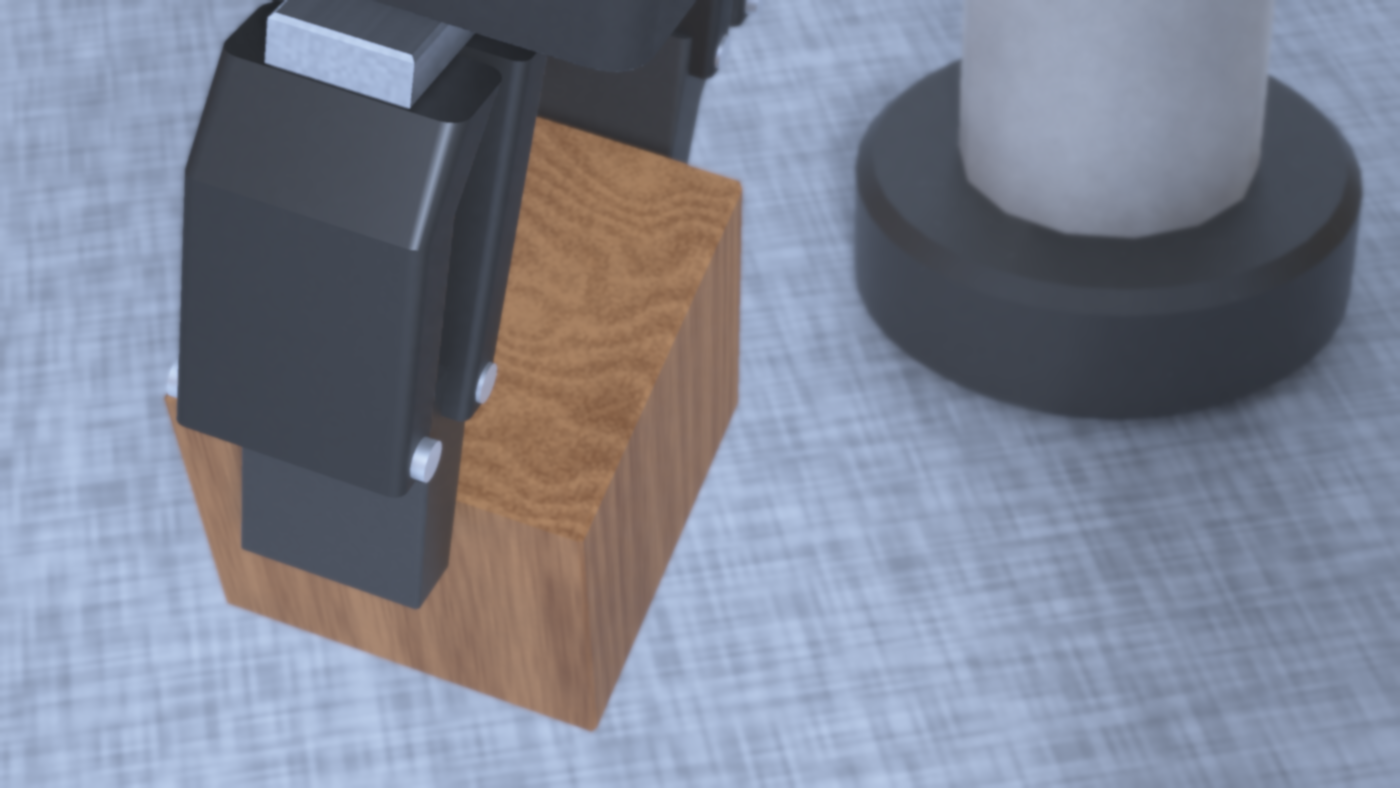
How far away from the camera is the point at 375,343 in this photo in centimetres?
29.7

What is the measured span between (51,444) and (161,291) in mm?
60

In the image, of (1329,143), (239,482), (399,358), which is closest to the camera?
(399,358)

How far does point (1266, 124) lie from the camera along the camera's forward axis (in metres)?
0.69

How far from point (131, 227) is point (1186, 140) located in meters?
0.26

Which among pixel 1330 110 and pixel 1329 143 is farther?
pixel 1330 110

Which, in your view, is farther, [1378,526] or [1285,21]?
[1285,21]

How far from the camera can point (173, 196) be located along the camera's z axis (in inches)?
29.21

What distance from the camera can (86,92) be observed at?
78.3cm

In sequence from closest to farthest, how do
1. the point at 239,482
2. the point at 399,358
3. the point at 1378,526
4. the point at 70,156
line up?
the point at 399,358
the point at 239,482
the point at 1378,526
the point at 70,156

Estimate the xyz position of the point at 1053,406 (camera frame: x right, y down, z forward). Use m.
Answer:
(0.077, 0.003, 0.656)

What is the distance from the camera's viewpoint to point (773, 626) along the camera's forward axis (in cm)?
60.9

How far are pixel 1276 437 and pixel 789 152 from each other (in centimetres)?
15.8

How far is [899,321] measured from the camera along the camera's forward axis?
672 millimetres

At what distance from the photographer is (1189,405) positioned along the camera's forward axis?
655mm

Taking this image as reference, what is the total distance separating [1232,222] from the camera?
658 millimetres

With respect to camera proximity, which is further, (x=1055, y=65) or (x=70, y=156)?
(x=70, y=156)

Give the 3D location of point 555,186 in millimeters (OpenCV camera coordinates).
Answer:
(-17, -25, 360)

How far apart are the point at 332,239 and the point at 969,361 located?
14.99 inches

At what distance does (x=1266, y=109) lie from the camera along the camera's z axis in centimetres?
69.5

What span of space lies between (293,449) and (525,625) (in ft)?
0.20

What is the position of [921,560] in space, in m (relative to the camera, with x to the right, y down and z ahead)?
(0.046, 0.035, 0.624)

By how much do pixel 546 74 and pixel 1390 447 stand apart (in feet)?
1.04
